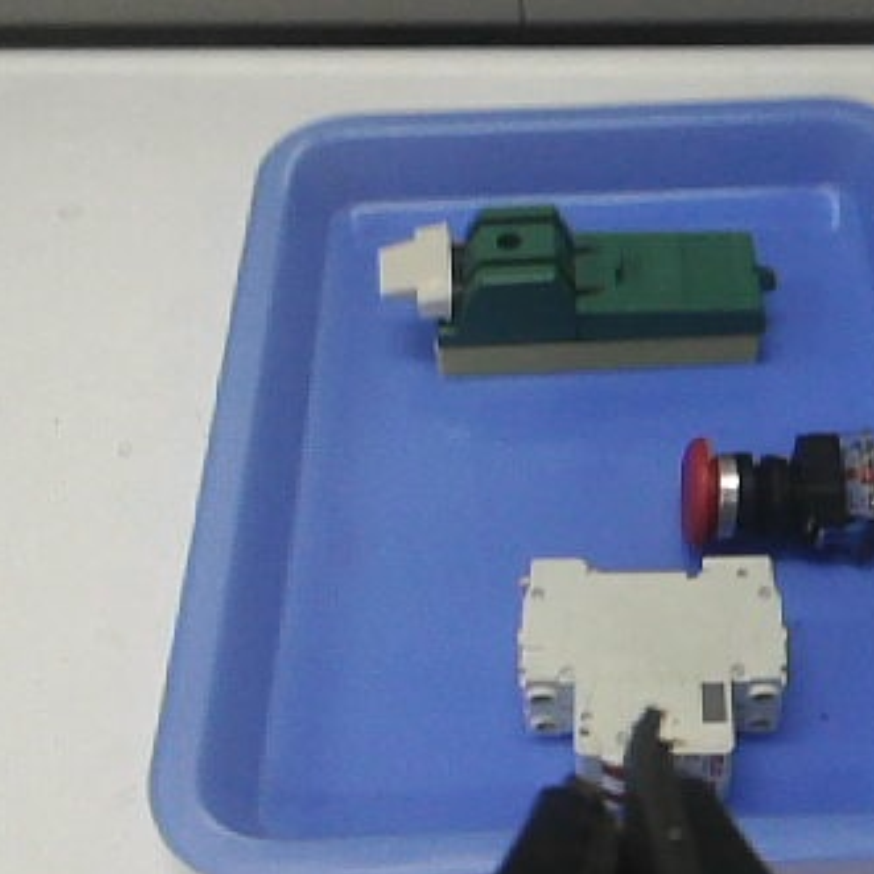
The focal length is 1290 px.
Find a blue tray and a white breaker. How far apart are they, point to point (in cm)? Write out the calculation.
Blue tray: pixel (302, 788), depth ≈ 38.8 cm
White breaker: pixel (650, 650), depth ≈ 37.2 cm
Difference across the image ≈ 11.2 cm
Depth difference = 38.8 - 37.2 = 1.6 cm
Straight-line distance = sqrt(difference across the image^2 + depth difference^2) = sqrt(11.2^2 + 1.6^2) = 11.3 cm
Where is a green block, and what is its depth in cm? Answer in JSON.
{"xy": [592, 291], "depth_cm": 46.3}
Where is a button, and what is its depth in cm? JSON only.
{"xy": [809, 492], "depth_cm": 41.0}
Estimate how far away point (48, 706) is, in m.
0.409
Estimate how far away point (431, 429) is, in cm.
46.8
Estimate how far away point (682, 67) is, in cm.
58.8
